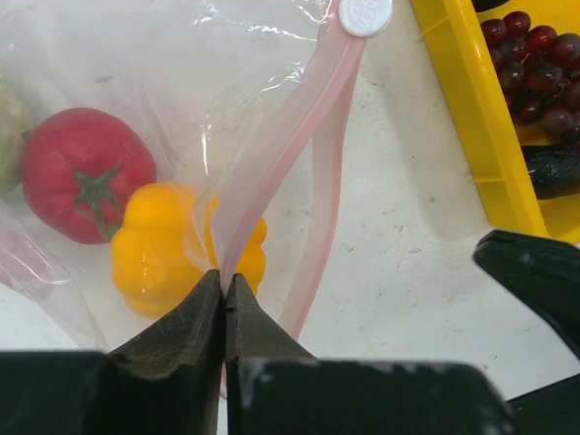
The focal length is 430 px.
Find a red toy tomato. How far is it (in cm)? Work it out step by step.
Location: (88, 161)
Edge pixels: (43, 221), (120, 121)
Size in the image = √((120 − 43)² + (221 − 121)²) = 126 px
Real size ≈ 7.4 cm
Depth = focal length × real size / size in the image = 430 × 7.4 / 126 = 25.3 cm
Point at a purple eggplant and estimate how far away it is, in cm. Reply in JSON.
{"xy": [577, 168], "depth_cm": 32.2}
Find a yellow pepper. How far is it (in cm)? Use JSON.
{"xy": [161, 260], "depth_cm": 21.6}
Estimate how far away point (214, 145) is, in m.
0.322
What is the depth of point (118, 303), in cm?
30.7
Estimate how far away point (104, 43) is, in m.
0.306
